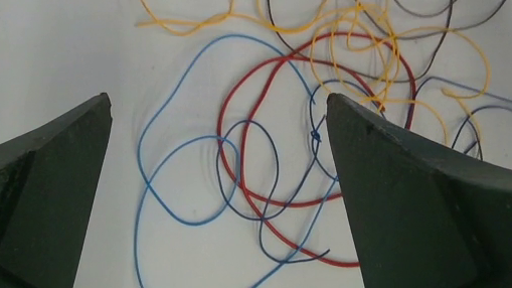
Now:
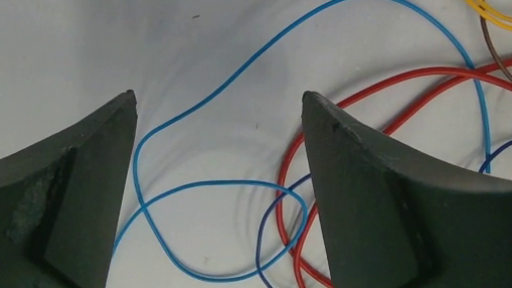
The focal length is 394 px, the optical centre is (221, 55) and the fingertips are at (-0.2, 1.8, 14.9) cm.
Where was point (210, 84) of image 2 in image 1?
[165, 97]
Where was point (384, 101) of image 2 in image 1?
[254, 83]
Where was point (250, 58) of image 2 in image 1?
[183, 79]
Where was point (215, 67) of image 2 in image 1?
[167, 89]
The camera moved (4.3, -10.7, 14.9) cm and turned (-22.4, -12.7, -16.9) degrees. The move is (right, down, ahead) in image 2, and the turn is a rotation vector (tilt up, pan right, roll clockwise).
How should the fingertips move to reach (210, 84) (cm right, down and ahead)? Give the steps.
Same point in image 1: (165, 97)
Lens distortion: small
With the camera's turn undone = (165, 97) rotated by (22.4, 12.7, 16.9) degrees = (266, -64)
Shift in y = -64 − 84 = -148 px
Pixels from centre = -64 − 55 = -119 px
Depth = (focal length × move down − pixels from centre × move ahead) ÷ shift = (394 × (-10.7) − (-119) × 14.9) ÷ (-148) = (-4215.8 − (-1773.1)) ÷ (-148) = -2442.7 ÷ (-148) = 16.5 cm
Right of the camera = (x − centre x) × depth ÷ focal length = (210 − 221) × 16.5 ÷ 394 = -0.5 cm
Down from the camera = (y − centre y) × depth ÷ focal length = (84 − 55) × 16.5 ÷ 394 = 1.2 cm
From the fingertips = (right, down, depth) − fingertips = (-0.5, 1.2, 16.5) − (-0.2, 1.8, 14.9) = (-0.3, -0.6, 1.6) cm
Between the fingers? maybe
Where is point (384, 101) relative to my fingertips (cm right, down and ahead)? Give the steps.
Same point in image 1: (254, 83)
Lens distortion: small
With the camera's turn undone = (254, 83) rotated by (22.4, 12.7, 16.9) degrees = (362, -53)
Shift in y = -53 − 101 = -154 px
Pixels from centre = -53 − 55 = -108 px
Depth = (focal length × move down − pixels from centre × move ahead) ÷ shift = (394 × (-10.7) − (-108) × 14.9) ÷ (-154) = (-4215.8 − (-1609.2)) ÷ (-154) = -2606.6 ÷ (-154) = 16.9 cm
Right of the camera = (x − centre x) × depth ÷ focal length = (384 − 221) × 16.9 ÷ 394 = 7.0 cm
Down from the camera = (y − centre y) × depth ÷ focal length = (101 − 55) × 16.9 ÷ 394 = 2.0 cm
From the fingertips = (right, down, depth) − fingertips = (7.0, 2.0, 16.9) − (-0.2, 1.8, 14.9) = (7.2, 0.2, 2.0) cm
Between the fingers? no
